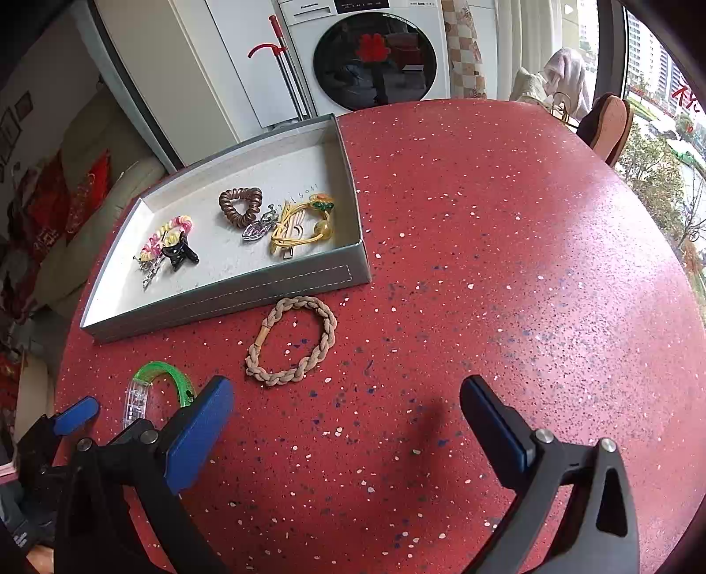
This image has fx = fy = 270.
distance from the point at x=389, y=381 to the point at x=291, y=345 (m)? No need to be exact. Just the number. 0.06
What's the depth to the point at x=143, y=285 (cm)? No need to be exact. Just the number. 22
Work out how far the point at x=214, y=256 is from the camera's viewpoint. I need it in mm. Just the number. 211
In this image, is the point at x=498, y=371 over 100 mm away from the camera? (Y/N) Y.
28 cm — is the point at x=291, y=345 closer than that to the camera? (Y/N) Y.
